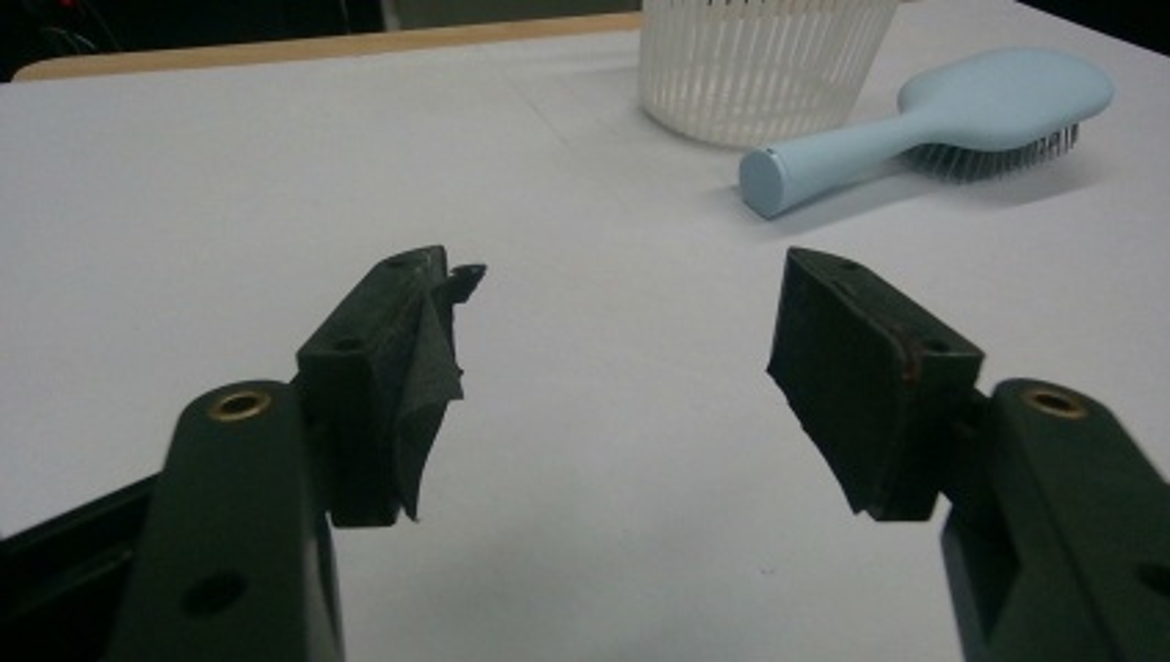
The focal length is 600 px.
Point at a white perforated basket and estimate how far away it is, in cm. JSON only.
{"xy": [754, 64], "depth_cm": 28.0}
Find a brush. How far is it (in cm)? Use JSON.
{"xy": [992, 111], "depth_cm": 28.7}
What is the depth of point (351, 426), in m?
0.077
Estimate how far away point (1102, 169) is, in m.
0.330
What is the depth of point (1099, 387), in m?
0.208
